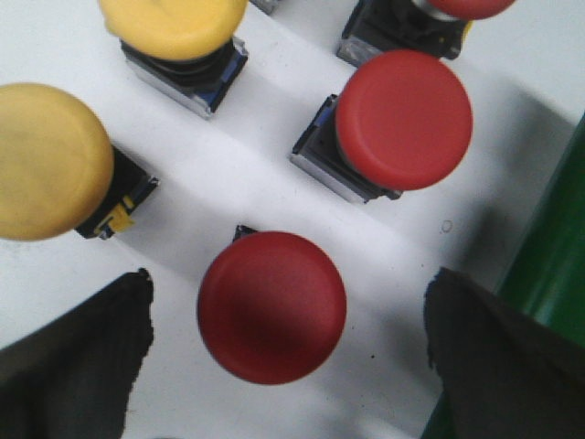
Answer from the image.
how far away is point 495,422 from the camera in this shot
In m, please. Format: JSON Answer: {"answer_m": 0.082}
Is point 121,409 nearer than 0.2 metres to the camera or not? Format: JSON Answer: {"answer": true}
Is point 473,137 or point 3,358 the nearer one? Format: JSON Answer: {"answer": "point 3,358"}
